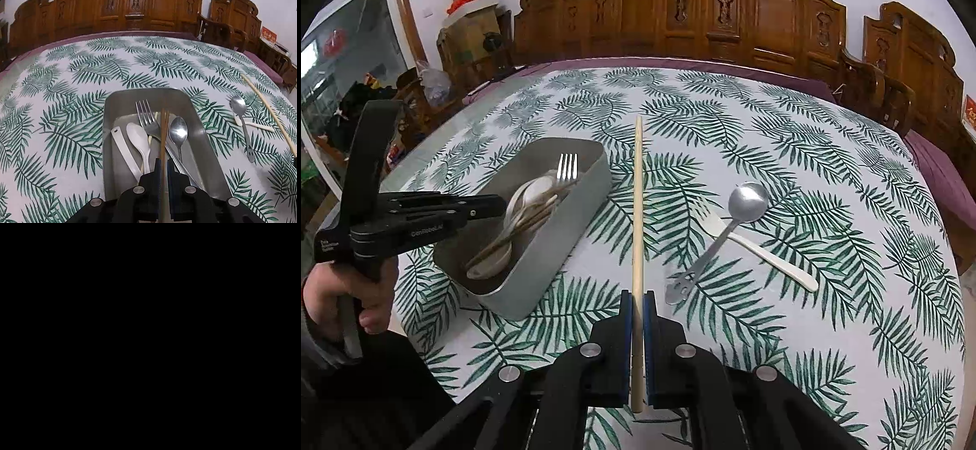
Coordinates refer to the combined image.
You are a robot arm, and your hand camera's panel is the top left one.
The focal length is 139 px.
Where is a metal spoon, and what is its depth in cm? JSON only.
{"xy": [177, 130], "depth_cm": 20.3}
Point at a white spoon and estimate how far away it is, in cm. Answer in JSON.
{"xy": [137, 137], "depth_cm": 18.3}
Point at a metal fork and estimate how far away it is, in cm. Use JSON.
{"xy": [145, 116], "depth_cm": 21.7}
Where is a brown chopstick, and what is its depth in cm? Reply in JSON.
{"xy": [163, 132], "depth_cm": 20.4}
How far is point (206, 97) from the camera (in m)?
0.299
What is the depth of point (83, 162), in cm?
17.0
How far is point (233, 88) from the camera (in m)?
0.354
